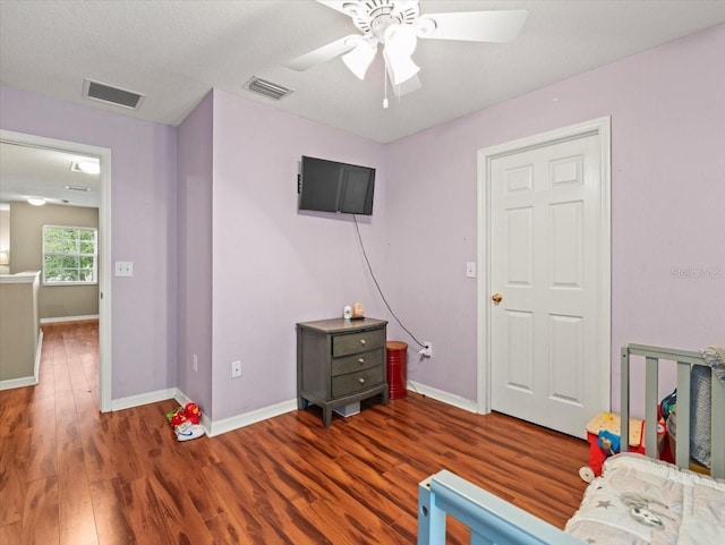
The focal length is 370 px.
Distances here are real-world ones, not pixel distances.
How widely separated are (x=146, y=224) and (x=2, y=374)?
2062 millimetres

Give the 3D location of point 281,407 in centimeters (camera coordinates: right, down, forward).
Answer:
(-63, 105, 289)

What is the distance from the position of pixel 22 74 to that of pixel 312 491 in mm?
3043

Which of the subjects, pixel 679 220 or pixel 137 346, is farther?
pixel 137 346

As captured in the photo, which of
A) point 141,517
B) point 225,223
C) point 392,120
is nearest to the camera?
point 141,517

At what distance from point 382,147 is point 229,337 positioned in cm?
228

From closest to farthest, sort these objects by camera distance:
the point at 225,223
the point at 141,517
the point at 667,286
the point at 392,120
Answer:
the point at 141,517, the point at 667,286, the point at 225,223, the point at 392,120

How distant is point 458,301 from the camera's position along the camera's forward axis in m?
3.04

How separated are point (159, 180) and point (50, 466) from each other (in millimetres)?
2136

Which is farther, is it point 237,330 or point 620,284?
point 237,330

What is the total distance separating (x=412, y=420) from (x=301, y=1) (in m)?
2.65

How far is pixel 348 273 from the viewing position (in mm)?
3373

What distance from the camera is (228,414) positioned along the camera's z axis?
8.54 ft

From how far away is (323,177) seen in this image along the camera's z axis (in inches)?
119

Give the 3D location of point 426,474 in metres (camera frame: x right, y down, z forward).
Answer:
(0.35, 1.11, 2.04)

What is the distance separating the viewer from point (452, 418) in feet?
9.16

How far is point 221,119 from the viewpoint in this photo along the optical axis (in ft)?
8.49

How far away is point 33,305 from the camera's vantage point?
3.69 m

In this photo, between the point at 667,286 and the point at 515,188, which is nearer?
the point at 667,286

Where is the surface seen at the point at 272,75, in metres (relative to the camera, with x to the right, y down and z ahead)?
(-0.57, -1.25, 2.36)

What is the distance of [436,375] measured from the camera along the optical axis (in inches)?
126

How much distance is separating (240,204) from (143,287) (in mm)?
1183

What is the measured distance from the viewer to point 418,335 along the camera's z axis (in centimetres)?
337
